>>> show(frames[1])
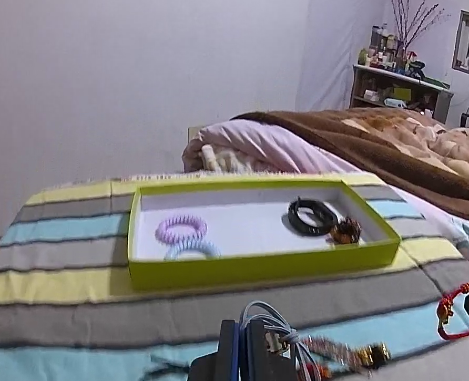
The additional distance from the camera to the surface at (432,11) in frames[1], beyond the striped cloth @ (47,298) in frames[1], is 1.78 m.
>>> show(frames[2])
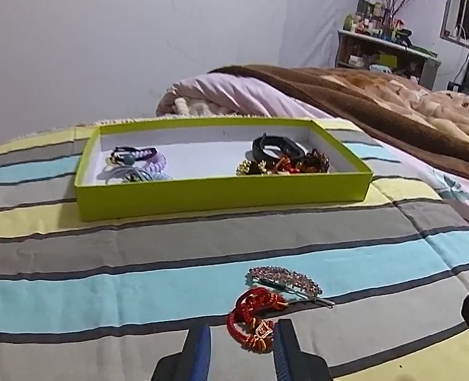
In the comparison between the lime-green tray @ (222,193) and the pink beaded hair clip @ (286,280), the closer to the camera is the pink beaded hair clip.
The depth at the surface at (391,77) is 1.39 m.
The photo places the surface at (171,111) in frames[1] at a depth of 1.45 m.
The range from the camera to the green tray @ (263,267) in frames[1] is 0.29 m.
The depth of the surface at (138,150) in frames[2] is 0.36 m.
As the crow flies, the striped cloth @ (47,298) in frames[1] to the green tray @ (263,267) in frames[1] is 0.21 m.
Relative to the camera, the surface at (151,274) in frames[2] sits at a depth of 0.21 m.
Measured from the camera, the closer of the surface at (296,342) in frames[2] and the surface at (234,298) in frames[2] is the surface at (296,342) in frames[2].
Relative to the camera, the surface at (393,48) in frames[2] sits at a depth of 2.14 m.
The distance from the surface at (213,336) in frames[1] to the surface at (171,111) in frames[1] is 1.34 m.
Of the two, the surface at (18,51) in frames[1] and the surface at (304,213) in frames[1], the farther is the surface at (18,51) in frames[1].
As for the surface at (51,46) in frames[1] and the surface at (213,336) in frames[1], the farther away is the surface at (51,46) in frames[1].
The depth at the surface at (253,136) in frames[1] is 0.75 m.
